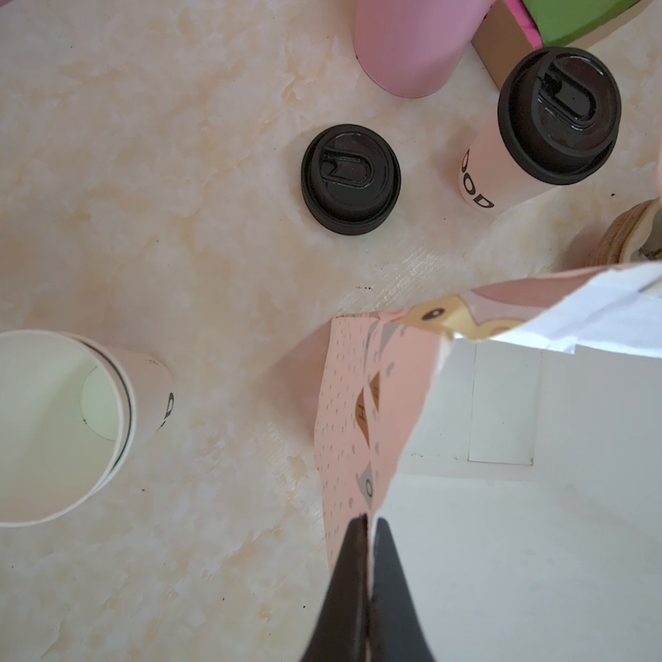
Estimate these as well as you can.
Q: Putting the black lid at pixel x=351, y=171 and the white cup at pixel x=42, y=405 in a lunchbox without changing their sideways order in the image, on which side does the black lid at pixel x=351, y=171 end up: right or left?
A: right
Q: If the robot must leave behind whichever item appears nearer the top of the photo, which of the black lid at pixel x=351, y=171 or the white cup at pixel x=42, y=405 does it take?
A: the white cup
